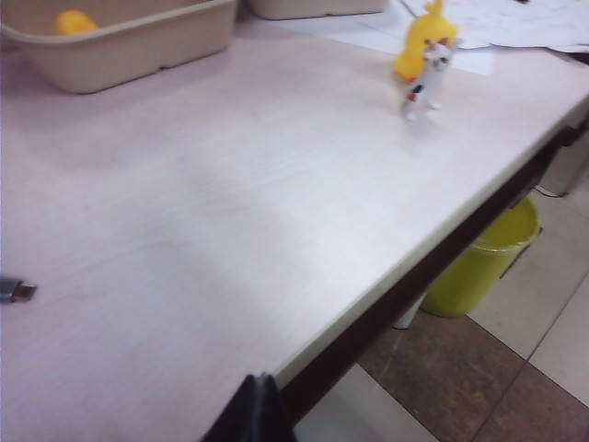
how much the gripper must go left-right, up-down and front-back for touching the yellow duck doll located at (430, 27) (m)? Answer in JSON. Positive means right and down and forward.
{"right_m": 0.103, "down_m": -0.055, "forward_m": 0.284}

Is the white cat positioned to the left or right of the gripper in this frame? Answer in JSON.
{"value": "right"}

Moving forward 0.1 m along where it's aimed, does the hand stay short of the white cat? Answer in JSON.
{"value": true}

